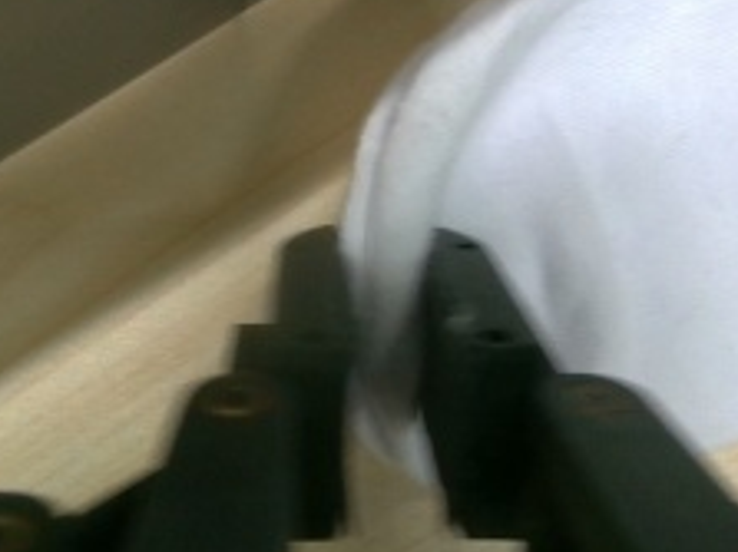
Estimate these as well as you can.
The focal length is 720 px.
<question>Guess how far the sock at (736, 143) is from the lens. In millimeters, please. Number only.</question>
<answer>108</answer>
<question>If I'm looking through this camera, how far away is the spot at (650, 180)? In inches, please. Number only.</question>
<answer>4.1</answer>
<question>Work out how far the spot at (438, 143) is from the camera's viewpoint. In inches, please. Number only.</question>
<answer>3.9</answer>
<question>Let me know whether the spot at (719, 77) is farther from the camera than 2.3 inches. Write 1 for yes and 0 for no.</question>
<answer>1</answer>
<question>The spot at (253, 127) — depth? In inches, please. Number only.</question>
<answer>4.5</answer>
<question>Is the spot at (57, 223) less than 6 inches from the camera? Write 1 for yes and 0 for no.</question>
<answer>1</answer>
